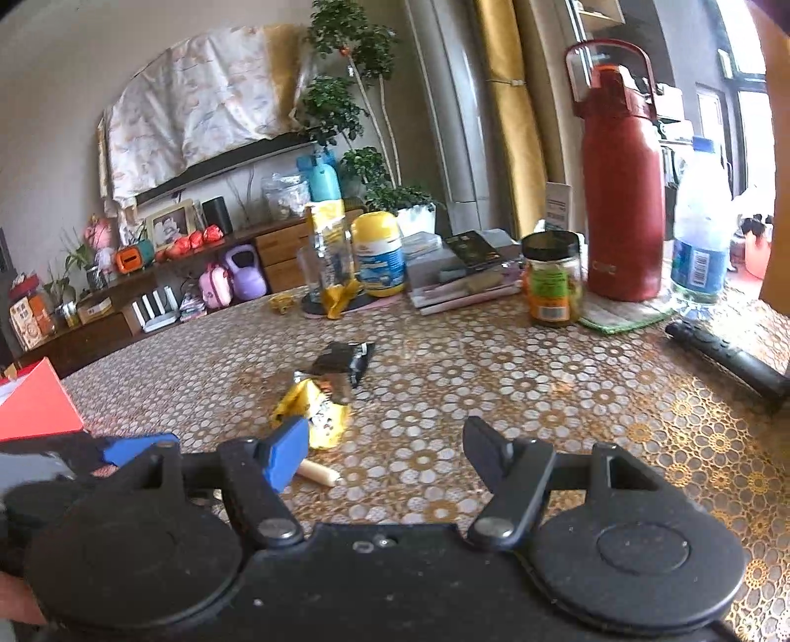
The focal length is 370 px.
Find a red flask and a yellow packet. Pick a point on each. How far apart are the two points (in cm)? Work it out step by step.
Red flask: pixel (621, 150), depth ≈ 28.0 cm
Yellow packet: pixel (327, 418), depth ≈ 26.5 cm
Difference in the image plane ≈ 37.0 cm
Depth difference = 28.0 − 26.5 = 1.5 cm
Straight-line distance = √(difference in the image plane² + depth difference²) = √(37.0² + 1.5²) = 37.0 cm
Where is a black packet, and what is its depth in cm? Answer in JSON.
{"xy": [338, 357], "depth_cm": 32.3}
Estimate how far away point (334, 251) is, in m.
0.461
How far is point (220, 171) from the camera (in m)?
1.555
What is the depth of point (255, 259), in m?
1.563
